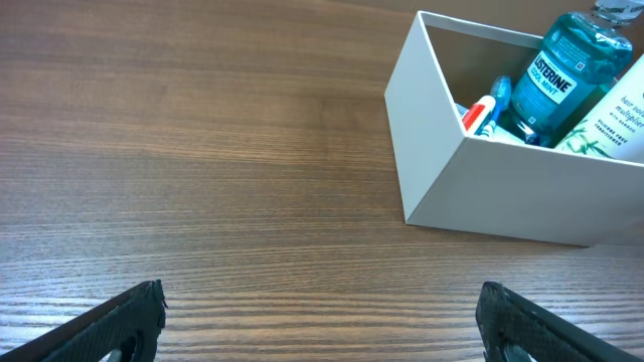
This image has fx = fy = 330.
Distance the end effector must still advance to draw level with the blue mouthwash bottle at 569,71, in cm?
approx. 23.9 cm
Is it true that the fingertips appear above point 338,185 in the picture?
no
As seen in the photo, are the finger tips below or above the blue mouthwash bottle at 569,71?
below
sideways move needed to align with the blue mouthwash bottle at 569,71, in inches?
right by 8.8 in
